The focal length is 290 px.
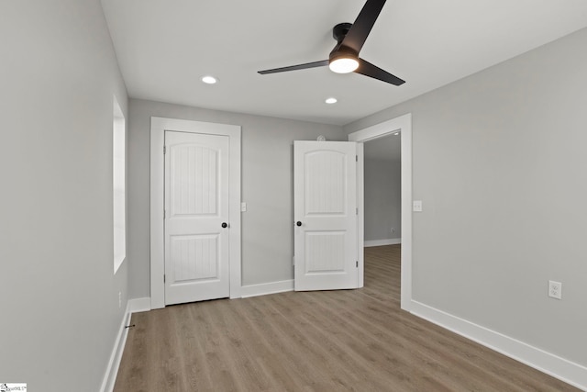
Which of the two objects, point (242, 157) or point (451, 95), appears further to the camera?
point (242, 157)

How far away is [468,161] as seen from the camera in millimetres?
2760

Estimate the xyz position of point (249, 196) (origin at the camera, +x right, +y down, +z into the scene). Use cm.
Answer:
(-60, 1, 395)

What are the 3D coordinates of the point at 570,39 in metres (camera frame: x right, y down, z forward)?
(1.97, -1.11, 2.07)

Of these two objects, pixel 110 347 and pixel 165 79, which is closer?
pixel 110 347

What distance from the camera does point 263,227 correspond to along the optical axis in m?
4.03

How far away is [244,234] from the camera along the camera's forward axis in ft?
12.8

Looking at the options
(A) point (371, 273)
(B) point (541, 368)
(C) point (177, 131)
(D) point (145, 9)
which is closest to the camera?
(D) point (145, 9)

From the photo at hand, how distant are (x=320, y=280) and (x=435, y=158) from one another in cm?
219

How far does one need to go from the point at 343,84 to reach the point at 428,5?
4.12 feet

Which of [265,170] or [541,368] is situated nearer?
[541,368]

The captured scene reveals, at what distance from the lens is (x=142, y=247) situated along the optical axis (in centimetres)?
339

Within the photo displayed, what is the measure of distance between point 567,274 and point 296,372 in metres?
2.07

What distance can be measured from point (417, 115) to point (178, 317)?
3.46 m

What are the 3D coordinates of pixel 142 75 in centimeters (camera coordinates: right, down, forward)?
(-143, -113, 275)

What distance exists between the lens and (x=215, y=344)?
2561 millimetres

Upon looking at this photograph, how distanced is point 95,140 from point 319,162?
2926 mm

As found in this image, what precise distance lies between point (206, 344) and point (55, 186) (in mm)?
2044

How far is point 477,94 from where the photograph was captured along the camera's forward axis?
8.75 ft

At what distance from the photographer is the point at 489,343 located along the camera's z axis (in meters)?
2.55

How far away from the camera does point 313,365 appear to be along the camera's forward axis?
7.32ft

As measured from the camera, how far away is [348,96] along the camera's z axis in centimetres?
332

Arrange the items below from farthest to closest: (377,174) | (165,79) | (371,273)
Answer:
(377,174) > (371,273) > (165,79)
